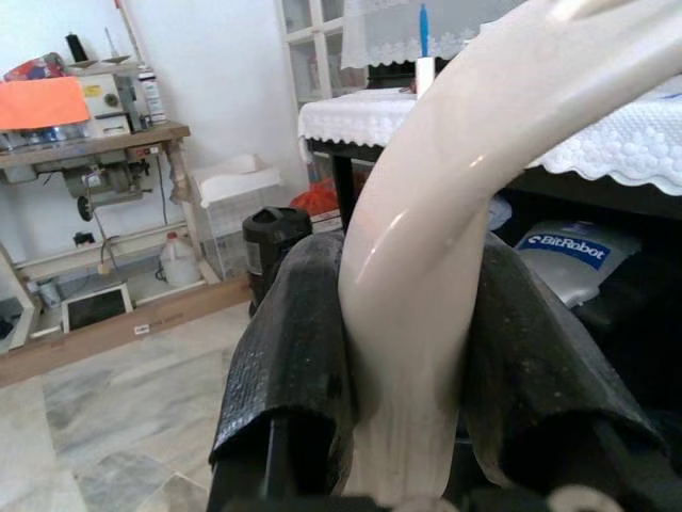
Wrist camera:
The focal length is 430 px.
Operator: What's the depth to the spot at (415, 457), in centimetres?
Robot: 7.9
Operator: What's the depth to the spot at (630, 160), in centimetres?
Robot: 62.3
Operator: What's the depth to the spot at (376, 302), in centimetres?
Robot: 6.0
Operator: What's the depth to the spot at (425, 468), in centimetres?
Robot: 8.2
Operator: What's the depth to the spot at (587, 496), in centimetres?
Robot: 7.0
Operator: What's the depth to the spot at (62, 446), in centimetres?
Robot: 113.5
